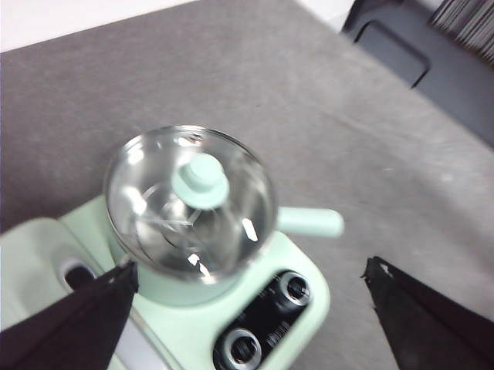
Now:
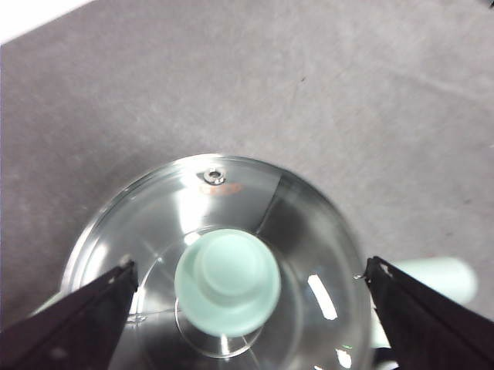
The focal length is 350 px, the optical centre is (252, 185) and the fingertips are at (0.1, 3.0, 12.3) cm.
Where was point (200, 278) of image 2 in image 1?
[189, 174]
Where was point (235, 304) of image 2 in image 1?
[204, 191]
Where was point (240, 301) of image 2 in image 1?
[206, 190]
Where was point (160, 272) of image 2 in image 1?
[153, 197]
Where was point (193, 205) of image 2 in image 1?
[180, 157]
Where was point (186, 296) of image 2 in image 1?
[179, 186]
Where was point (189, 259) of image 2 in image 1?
[182, 169]
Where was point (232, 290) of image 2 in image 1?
[205, 180]
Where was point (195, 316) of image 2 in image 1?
[184, 195]
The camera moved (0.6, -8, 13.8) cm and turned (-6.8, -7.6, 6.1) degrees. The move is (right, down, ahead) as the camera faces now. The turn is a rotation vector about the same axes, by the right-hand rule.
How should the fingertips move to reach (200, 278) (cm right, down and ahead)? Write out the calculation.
Same point in image 1: (189, 174)
Lens distortion: small
Without the rotation = (189, 174) rotated by (6.8, 7.6, -6.1) degrees = (233, 137)
Disparity in y = 137 - 278 = -141 px
Pixels from centre = 137 - 185 = -48 px
Depth = (focal length * move down - pixels from centre * move ahead) / disparity = (350 * (-8) - (-48) * 13.8) / (-141) = (-2800 - (-662.4)) / (-141) = -2137.6 / (-141) = 15.2 cm
Right of the camera = (x - centre x) * depth / focal length = (200 - 252) * 15.2 / 350 = -2.3 cm
Down from the camera = (y - centre y) * depth / focal length = (278 - 185) * 15.2 / 350 = 4.0 cm
From the fingertips = (right, down, depth) - fingertips = (-2.3, 4.0, 15.2) - (0.1, 3.0, 12.3) = (-2.4, 1.0, 2.9) cm
If I closed now, would that point be between the fingertips? no
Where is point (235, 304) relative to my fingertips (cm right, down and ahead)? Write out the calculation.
Same point in image 1: (204, 191)
Lens distortion: small
Without the rotation = (204, 191) rotated by (6.8, 7.6, -6.1) degrees = (249, 152)
Disparity in y = 152 - 304 = -152 px
Pixels from centre = 152 - 185 = -33 px
Depth = (focal length * move down - pixels from centre * move ahead) / disparity = (350 * (-8) - (-33) * 13.8) / (-152) = (-2800 - (-455.4)) / (-152) = -2344.6 / (-152) = 15.4 cm
Right of the camera = (x - centre x) * depth / focal length = (235 - 252) * 15.4 / 350 = -0.7 cm
Down from the camera = (y - centre y) * depth / focal length = (304 - 185) * 15.4 / 350 = 5.2 cm
From the fingertips = (right, down, depth) - fingertips = (-0.7, 5.2, 15.4) - (0.1, 3.0, 12.3) = (-0.8, 2.2, 3.1) cm
If I closed now, would that point be between the fingertips? no
